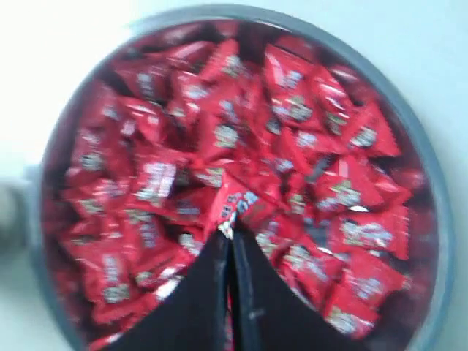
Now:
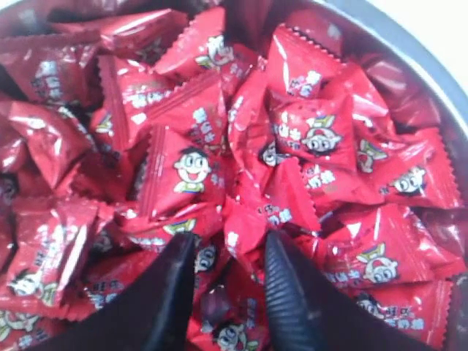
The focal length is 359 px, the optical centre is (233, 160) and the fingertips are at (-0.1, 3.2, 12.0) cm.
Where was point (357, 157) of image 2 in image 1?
[327, 124]
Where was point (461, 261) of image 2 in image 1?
[409, 192]
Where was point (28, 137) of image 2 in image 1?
[137, 117]
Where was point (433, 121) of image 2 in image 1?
[375, 99]
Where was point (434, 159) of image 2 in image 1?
[377, 122]
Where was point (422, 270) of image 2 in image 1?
[378, 198]
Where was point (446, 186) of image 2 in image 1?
[388, 140]
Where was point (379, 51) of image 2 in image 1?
[333, 56]
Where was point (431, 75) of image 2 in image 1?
[367, 69]
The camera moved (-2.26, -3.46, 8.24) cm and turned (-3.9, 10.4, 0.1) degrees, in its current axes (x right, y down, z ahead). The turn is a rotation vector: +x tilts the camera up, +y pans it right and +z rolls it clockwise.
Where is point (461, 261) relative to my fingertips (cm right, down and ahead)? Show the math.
Same point in image 1: (409, 192)
Lens distortion: small
With the camera's turn undone = (409, 192) rotated by (3.9, -10.4, -0.1) degrees = (334, 166)
Shift in x = 334 - 461 = -127 px
Pixels from centre = 334 - 233 = 101 px
Depth = (focal length · move right - pixels from centre · move ahead) / shift = (359 · (-2.26) - 101 · 8.24) / (-127) = (-811.34 - 832.24) / (-127) = -1643.58 / (-127) = 12.9 cm
Right of the camera = (x - centre x) · depth / focal length = (461 - 233) · 12.9 / 359 = 8.2 cm
Down from the camera = (y - centre y) · depth / focal length = (261 - 160) · 12.9 / 359 = 3.6 cm
From the fingertips = (right, down, depth) - fingertips = (8.2, 3.6, 12.9) - (-0.1, 3.2, 12.0) = (8.3, 0.4, 0.9) cm
Is that point where the fingertips would close? no
